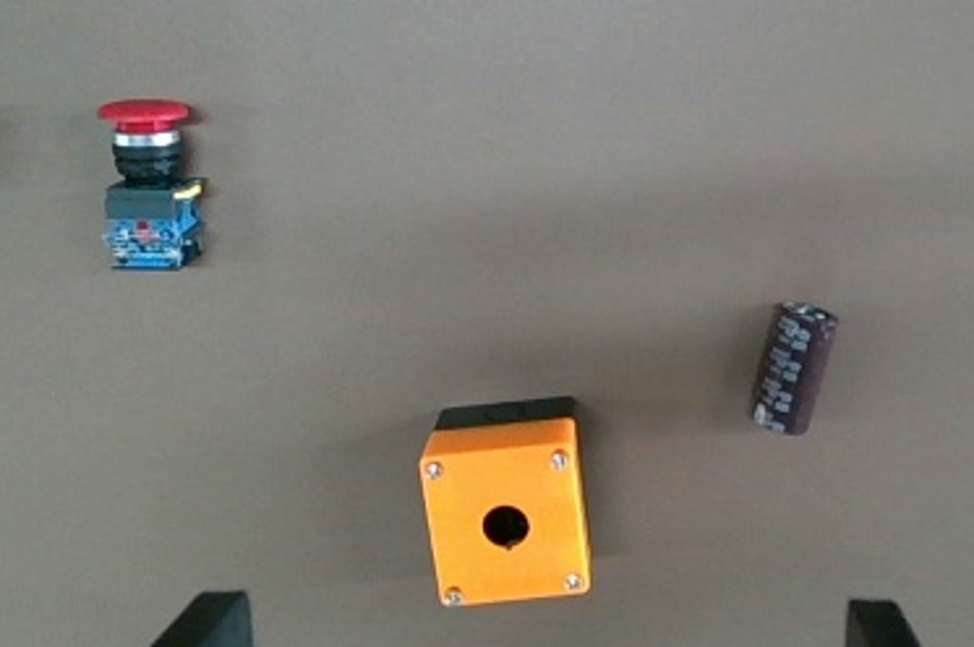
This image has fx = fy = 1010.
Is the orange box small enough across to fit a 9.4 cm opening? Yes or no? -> Yes.
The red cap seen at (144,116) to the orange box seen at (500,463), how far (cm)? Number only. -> 22.6
